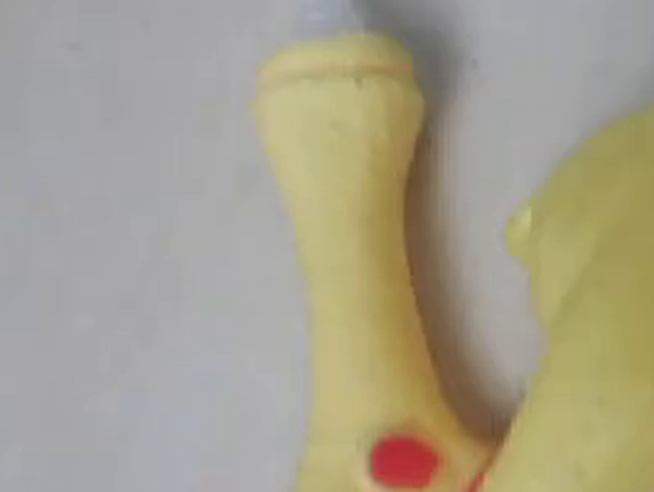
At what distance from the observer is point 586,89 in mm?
287

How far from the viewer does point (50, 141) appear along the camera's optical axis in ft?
1.137

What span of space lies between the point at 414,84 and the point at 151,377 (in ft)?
0.325

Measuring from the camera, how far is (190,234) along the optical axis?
0.320 meters

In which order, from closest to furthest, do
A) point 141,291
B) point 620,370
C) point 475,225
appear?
point 620,370 → point 475,225 → point 141,291

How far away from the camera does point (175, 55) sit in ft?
1.108

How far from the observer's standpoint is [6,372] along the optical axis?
331 millimetres

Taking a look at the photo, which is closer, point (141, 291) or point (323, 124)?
point (323, 124)

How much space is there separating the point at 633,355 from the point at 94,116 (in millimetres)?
199

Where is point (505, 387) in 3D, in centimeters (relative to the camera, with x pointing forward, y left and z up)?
(27.5, -4.1, -3.3)

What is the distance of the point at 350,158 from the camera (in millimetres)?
277

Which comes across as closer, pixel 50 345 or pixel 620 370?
pixel 620 370

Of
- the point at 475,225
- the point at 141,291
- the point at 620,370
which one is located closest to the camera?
the point at 620,370

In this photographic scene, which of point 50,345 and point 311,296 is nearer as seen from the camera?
point 311,296

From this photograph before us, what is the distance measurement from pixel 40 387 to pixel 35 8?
0.110m

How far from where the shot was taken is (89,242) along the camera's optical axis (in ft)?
1.089

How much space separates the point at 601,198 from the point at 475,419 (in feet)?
0.261

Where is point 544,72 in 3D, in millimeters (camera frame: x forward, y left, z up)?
(293, -53, 43)

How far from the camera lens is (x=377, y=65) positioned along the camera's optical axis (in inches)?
10.95

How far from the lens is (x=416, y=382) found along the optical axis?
26.2 cm

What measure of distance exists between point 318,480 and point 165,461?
64 millimetres

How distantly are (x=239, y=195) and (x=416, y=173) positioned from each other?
48 millimetres

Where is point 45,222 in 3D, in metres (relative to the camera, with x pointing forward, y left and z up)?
(0.340, 0.074, 0.006)
